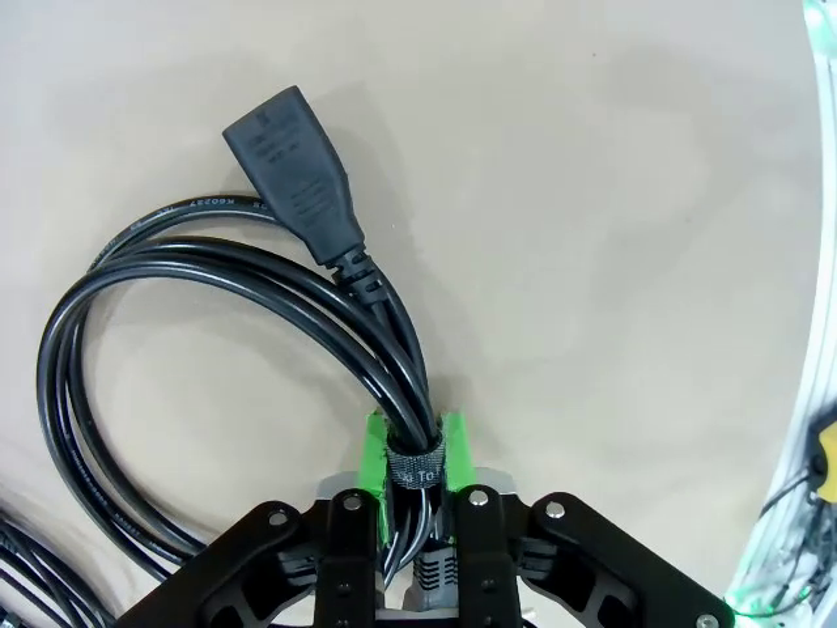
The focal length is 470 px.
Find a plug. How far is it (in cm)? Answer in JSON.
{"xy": [280, 144], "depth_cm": 11.0}
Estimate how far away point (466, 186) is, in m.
0.139
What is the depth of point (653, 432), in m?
0.172
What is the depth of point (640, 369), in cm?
16.3
